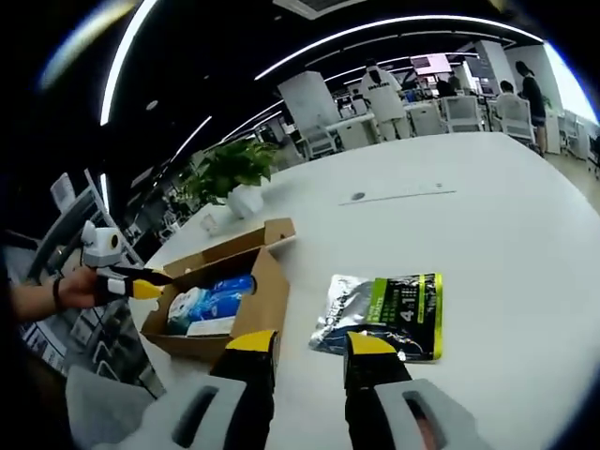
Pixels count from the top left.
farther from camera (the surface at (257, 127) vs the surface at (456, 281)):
The surface at (257, 127).
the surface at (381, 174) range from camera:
22 in.
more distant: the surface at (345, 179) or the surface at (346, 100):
The surface at (346, 100).
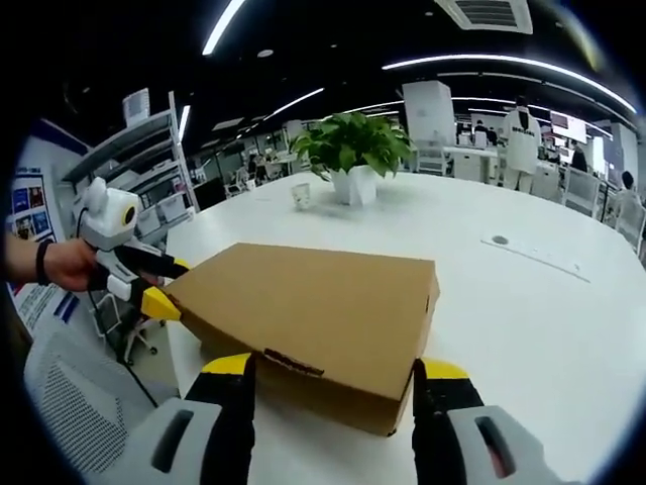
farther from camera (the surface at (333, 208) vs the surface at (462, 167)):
The surface at (462, 167).
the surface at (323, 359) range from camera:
4 in.
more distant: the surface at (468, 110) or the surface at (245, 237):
The surface at (468, 110).
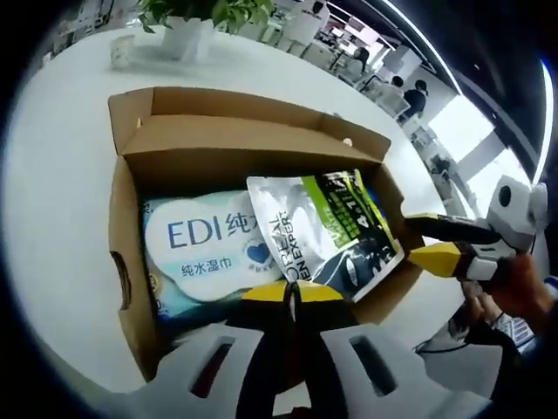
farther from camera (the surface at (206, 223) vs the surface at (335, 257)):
The surface at (335, 257).
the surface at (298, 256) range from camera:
5 in.
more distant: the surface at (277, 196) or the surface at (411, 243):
The surface at (411, 243).
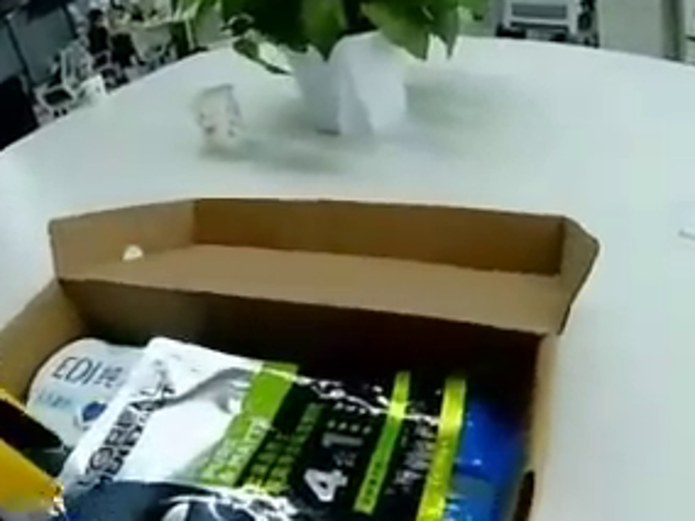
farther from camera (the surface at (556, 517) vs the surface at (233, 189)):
The surface at (233, 189).
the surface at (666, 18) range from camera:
92 in.
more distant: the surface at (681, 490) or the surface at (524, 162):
The surface at (524, 162).
